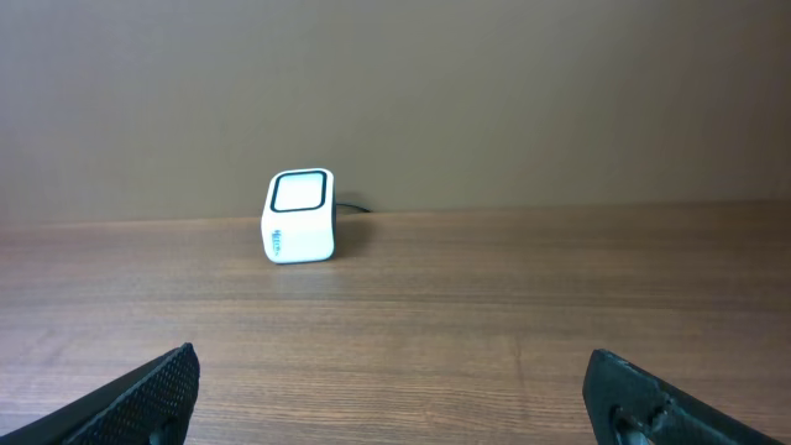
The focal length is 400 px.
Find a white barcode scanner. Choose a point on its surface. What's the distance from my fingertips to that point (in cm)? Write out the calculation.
Where the fingertips would meet: at (390, 368), depth ≈ 9.5 cm
White barcode scanner: at (298, 218), depth ≈ 50.3 cm
Forward = object depth - fingertip depth = 50.3 - 9.5 = 40.8 cm
Right of the fingertips ≈ -11.7 cm
Down from the fingertips ≈ -3.9 cm
Total distance = √(forward² + right² + down²) = √(40.8² + (-11.7)² + (-3.9)²) = 42.6 cm
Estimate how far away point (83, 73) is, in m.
0.59
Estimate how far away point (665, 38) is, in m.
0.50
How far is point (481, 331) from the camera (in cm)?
37.7
